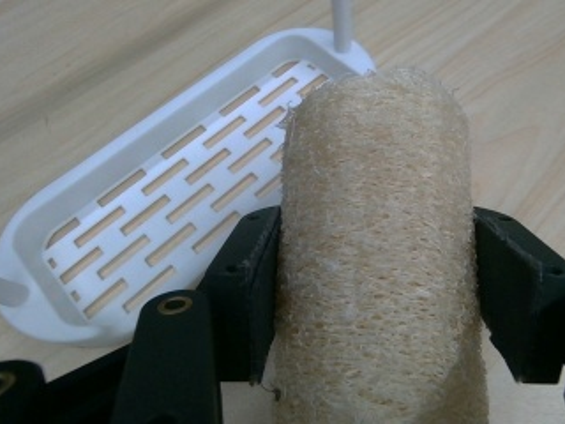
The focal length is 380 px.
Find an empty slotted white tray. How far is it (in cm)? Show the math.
Pixel: (99, 239)
Edge pixels: (11, 323), (357, 43)
Span in the image = √((357 - 11)² + (323 - 43)²) = 445 px
Real span ≈ 16.8 cm
Distance = focal length × real span / span in the image = 380 × 16.8 / 445 = 14.3 cm
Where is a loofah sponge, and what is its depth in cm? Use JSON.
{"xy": [373, 239], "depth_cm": 6.6}
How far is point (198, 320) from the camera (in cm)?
6.1
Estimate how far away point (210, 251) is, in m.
0.15
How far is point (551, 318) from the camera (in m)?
0.07
